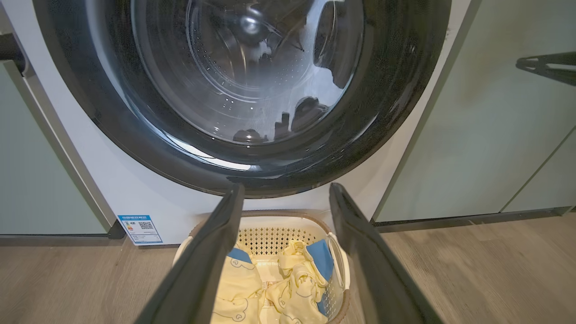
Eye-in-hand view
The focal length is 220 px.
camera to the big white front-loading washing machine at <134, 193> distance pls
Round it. It's 17 in away.
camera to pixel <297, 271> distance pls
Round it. It's 17 in away.
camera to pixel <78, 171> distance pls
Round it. It's 15 in away.
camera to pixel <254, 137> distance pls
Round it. It's 15 in away.
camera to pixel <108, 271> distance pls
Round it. It's 20 in away.
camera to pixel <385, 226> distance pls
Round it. It's 25 in away.
